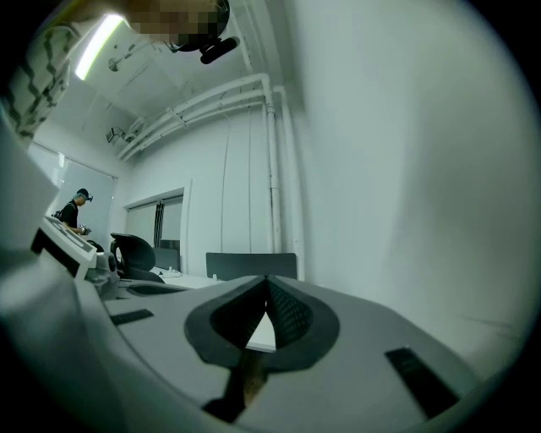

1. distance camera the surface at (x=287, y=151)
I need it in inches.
Approximately 45.5 inches
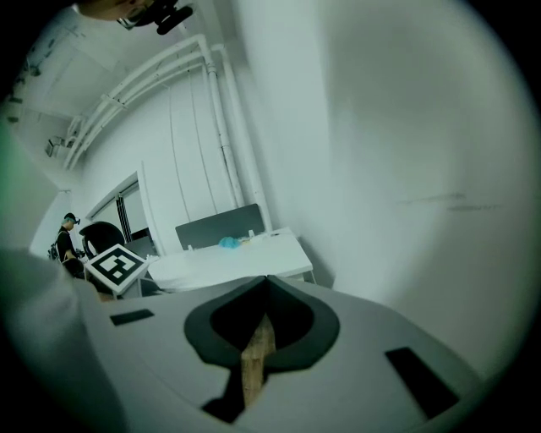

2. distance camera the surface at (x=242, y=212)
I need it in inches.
Approximately 39.1 inches
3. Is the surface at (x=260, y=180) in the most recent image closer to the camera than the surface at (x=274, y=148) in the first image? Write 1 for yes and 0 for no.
1
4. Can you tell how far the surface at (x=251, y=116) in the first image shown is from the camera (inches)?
Approximately 55.2 inches
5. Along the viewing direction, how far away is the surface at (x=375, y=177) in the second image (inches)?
Approximately 8.3 inches
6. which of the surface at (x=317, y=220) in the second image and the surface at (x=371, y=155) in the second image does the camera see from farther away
The surface at (x=317, y=220) in the second image
